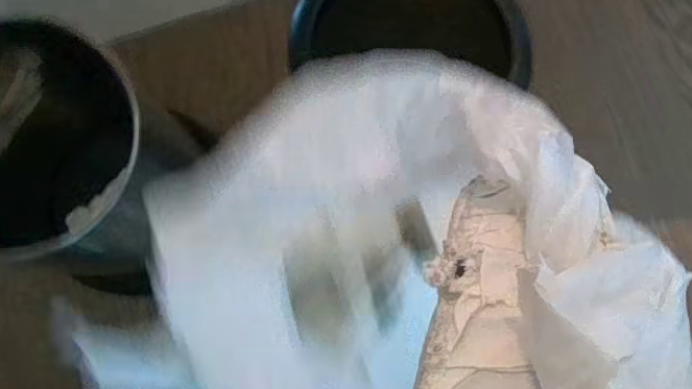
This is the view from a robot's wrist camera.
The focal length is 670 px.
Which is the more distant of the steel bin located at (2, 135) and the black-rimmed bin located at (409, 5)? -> steel bin
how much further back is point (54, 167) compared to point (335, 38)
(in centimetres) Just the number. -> 21.0
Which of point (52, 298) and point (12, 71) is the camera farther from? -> point (52, 298)
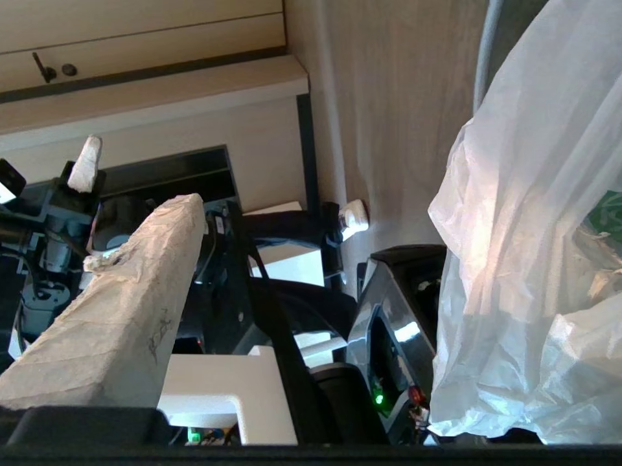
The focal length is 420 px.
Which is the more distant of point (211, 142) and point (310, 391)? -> point (211, 142)
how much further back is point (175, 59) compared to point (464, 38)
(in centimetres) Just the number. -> 134.5
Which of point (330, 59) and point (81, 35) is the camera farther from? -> point (81, 35)
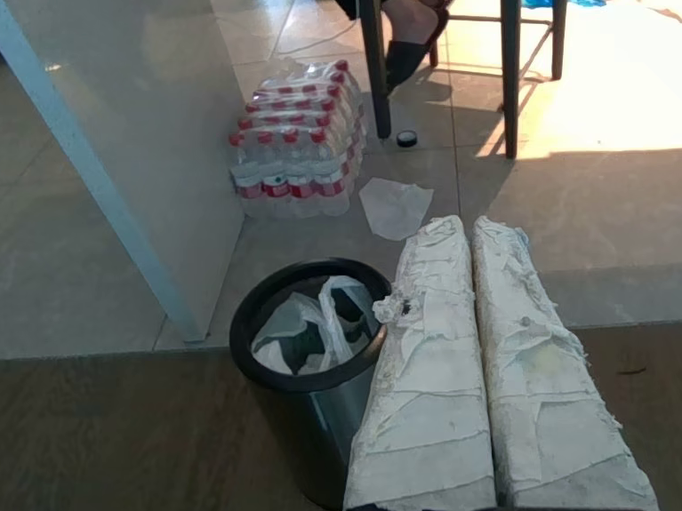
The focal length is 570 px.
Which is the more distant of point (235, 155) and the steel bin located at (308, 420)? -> point (235, 155)
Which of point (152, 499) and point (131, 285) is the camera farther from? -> point (131, 285)
